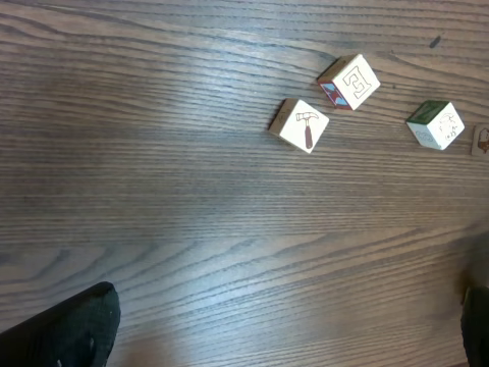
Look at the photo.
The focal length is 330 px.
Query: If the robot's rightward approach in the camera view was meant to end in line with the pale block at x=435, y=123, which error did it make, stopped short or overshot?
Result: Stopped short
Query: Seen from in front of a backlit sign showing this photo, does the lowest block at x=300, y=122 appear to the left or right of the pale block at x=435, y=123?
Result: Left
